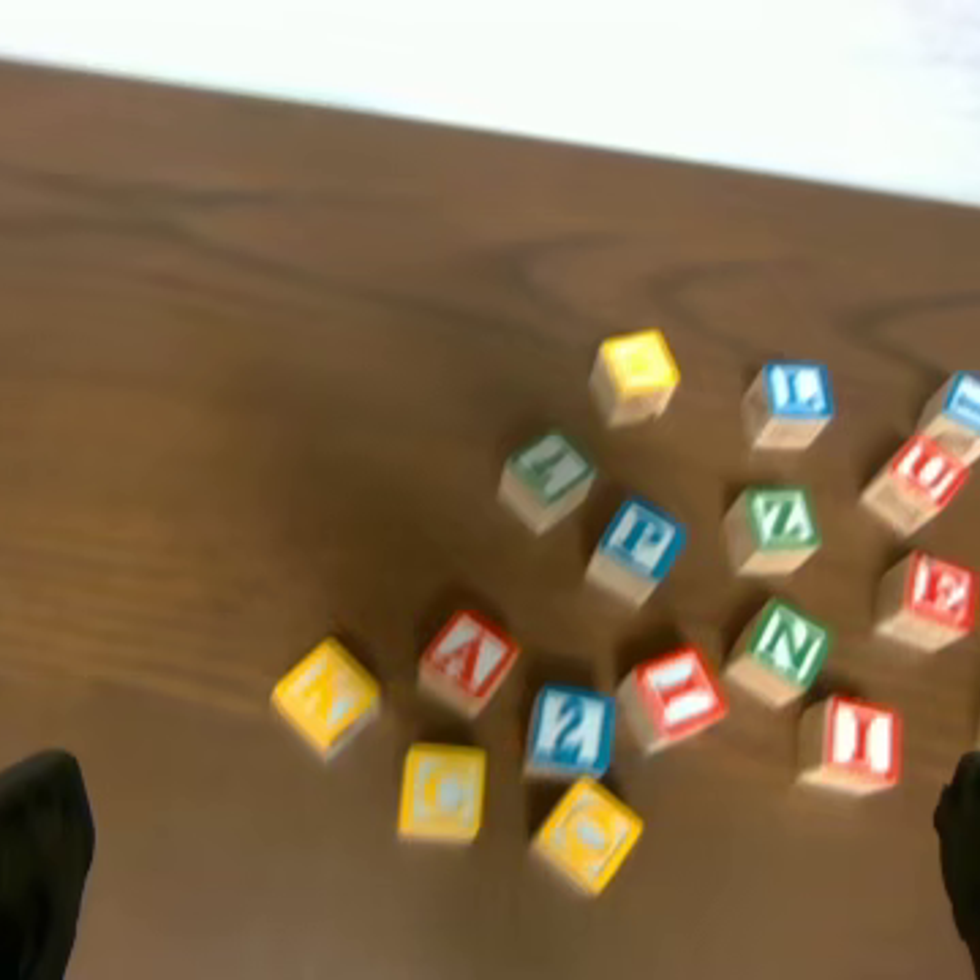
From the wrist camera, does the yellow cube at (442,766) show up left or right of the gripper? Left, as far as I can tell.
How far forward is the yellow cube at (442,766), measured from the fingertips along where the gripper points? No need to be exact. That'd be 18 centimetres.
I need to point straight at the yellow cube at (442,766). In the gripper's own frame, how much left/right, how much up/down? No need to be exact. Move the gripper 2 centimetres to the left and 17 centimetres down.
